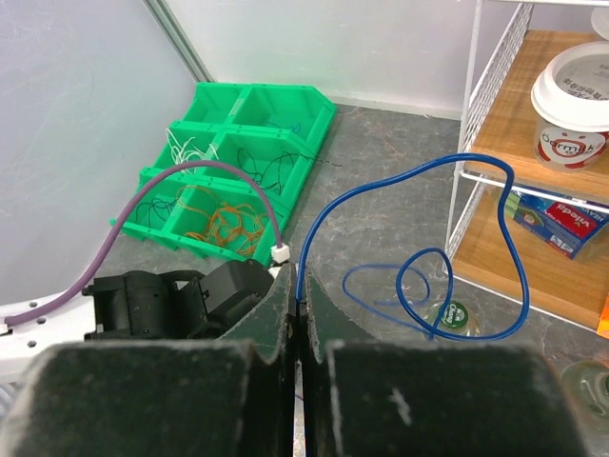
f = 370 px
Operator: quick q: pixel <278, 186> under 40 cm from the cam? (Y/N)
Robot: N
